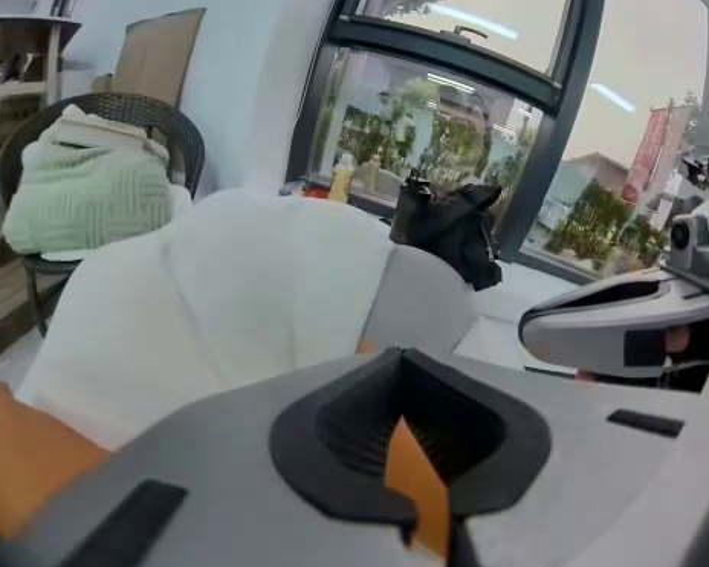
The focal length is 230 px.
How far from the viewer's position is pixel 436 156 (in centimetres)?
77.5

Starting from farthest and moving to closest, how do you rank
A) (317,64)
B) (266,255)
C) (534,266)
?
(534,266)
(317,64)
(266,255)

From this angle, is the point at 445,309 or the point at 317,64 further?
the point at 317,64

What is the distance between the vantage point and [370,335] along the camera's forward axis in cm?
51.3

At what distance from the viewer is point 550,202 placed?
27.28 inches

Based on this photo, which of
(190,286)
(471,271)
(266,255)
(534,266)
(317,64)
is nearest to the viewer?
(190,286)

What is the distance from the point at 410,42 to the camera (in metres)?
0.504

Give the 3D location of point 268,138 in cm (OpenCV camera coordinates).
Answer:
(-29.6, -44.9, 64.5)

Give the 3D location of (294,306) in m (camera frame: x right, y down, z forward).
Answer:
(-0.121, 0.047, 0.474)

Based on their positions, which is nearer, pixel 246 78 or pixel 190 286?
pixel 190 286

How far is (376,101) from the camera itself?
72.8 cm

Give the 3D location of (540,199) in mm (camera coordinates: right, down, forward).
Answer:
(663, -285, 622)

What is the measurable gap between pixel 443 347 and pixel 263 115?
0.798 meters

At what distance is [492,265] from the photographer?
500mm

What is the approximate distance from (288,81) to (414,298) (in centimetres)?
76.2

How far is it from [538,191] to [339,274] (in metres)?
0.751

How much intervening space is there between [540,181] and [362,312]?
2.475 ft

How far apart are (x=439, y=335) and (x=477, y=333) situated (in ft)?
0.303

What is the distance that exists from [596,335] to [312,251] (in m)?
0.454

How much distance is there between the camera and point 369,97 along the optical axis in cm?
72.5

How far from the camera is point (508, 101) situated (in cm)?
56.4

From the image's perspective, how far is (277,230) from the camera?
0.444 m

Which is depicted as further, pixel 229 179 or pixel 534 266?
pixel 534 266
